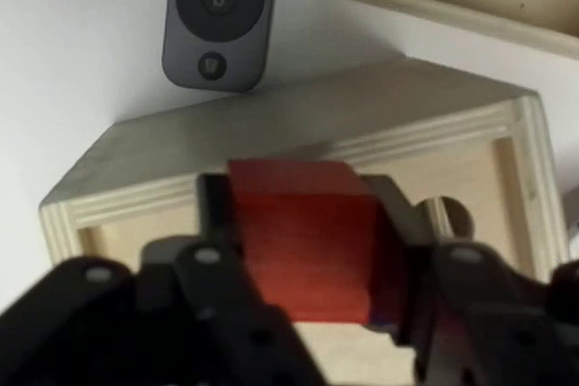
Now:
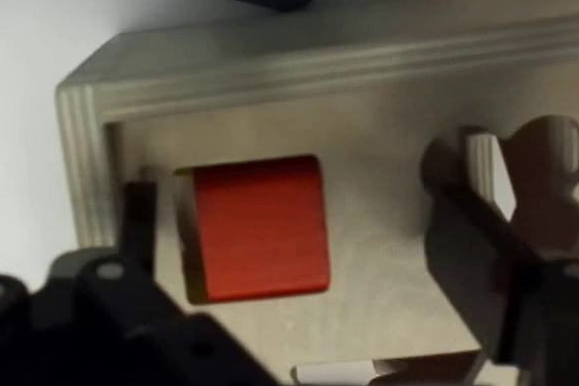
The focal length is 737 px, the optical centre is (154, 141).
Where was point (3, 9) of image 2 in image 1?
[3, 118]
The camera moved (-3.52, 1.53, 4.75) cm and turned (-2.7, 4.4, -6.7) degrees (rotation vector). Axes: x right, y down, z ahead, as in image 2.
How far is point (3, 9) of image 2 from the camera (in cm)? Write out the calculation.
In image 1: (3, 118)
Lens distortion: small
With the camera's turn undone = (3, 118) rotated by (2.7, -4.4, 6.7) degrees = (-52, 61)
Shift in x = -52 - 3 = -55 px
Pixels from centre = -52 - 154 = -206 px
Depth = (focal length * move right - pixels from centre * move ahead) / shift = (737 * (-3.52) - (-206) * 4.75) / (-55) = (-2594.24 - (-978.5)) / (-55) = -1615.74 / (-55) = 29.4 cm
